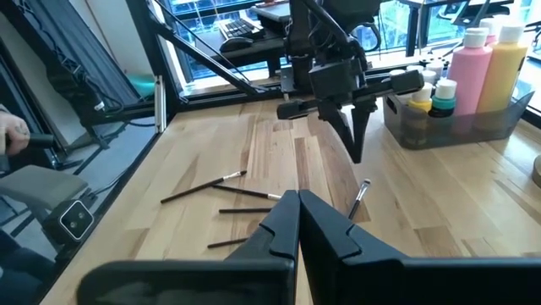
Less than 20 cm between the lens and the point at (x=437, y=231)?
No.
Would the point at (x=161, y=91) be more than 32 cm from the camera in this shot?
Yes.
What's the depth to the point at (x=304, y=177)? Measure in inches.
Roughly 17.4 in from the viewpoint.
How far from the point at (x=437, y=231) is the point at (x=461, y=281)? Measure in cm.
Approximately 33.9 cm.
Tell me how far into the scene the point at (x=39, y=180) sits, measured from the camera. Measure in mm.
Approximately 675 mm.
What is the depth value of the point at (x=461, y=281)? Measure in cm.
Estimated at 3.5 cm.
